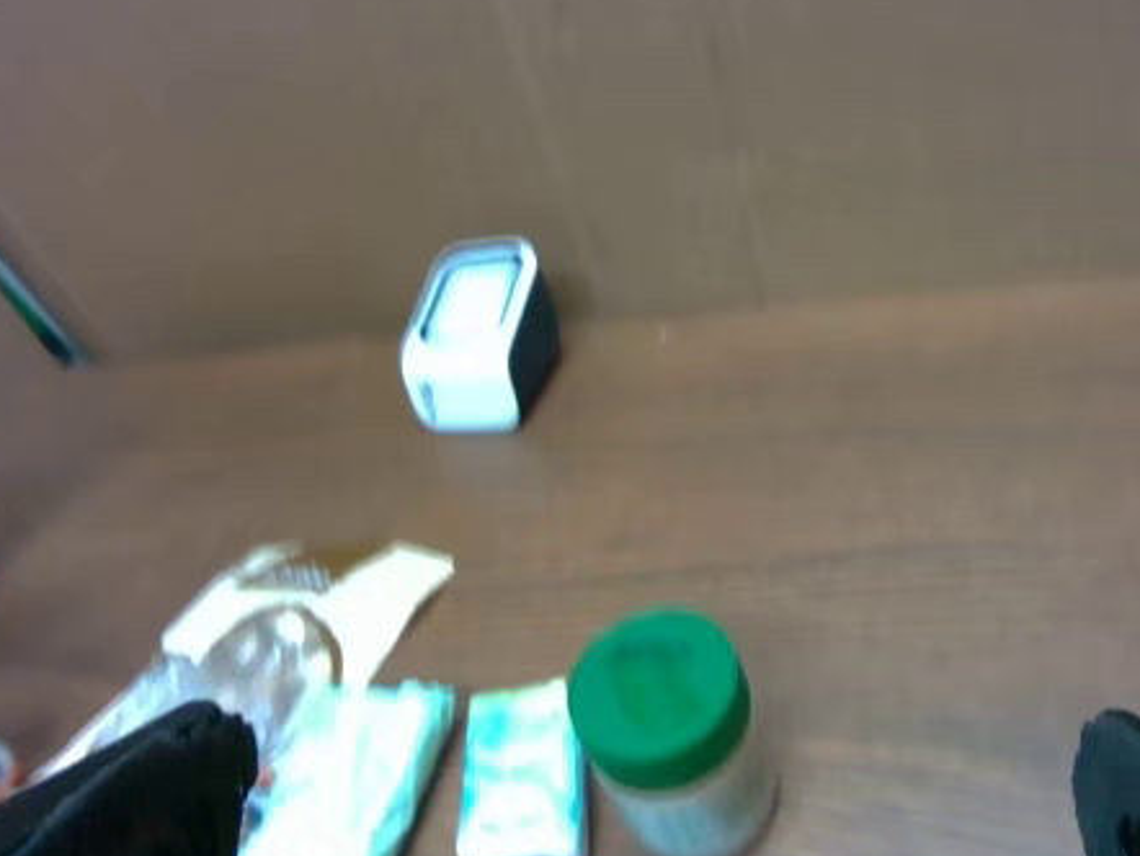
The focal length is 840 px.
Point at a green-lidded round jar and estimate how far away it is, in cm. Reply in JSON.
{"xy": [661, 681], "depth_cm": 30.4}
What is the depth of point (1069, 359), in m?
0.519
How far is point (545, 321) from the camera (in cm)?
63.5
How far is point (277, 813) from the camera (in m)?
0.372
